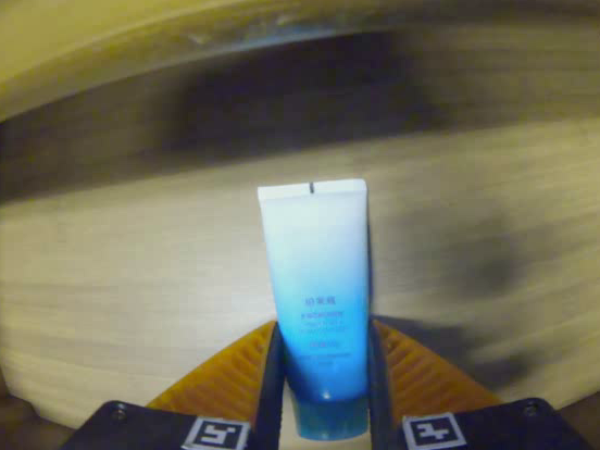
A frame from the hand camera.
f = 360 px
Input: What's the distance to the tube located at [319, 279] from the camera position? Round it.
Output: around 13 centimetres
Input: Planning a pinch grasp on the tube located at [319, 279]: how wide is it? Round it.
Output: around 4 centimetres
